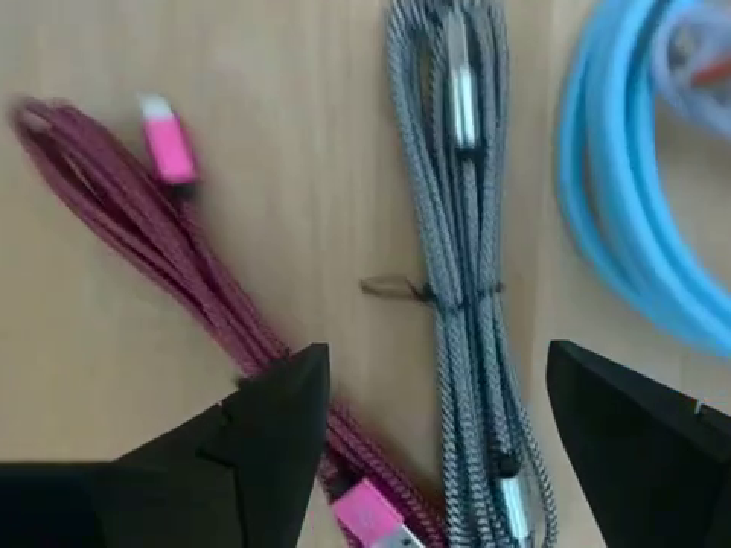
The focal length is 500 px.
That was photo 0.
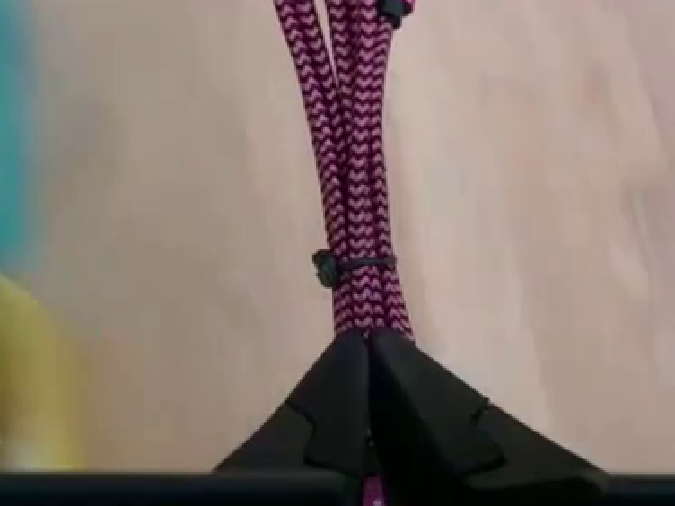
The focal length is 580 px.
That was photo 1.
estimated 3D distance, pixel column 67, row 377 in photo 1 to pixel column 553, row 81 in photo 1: 27.3 cm
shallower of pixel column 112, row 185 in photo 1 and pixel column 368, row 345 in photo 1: pixel column 368, row 345 in photo 1
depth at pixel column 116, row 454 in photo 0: 15.0 cm
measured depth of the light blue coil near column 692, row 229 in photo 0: 14.0 cm
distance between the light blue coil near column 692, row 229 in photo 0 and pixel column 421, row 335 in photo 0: 8.6 cm
